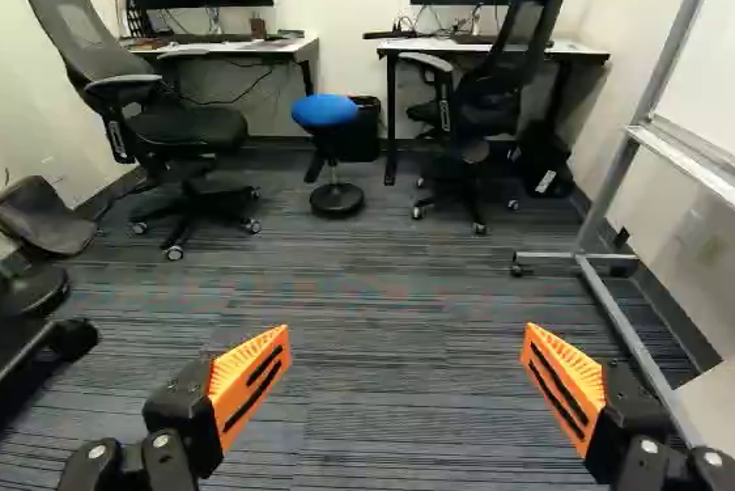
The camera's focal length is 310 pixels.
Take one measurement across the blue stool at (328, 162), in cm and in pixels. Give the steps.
Physical span ≈ 63.0 cm
Edges: (323, 94), (332, 217)
Apparent span = sqrt((332 - 323)^2 + (217 - 94)^2) = 123 px
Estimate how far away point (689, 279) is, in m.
1.166
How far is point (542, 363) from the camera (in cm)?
16.0
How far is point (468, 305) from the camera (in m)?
1.337
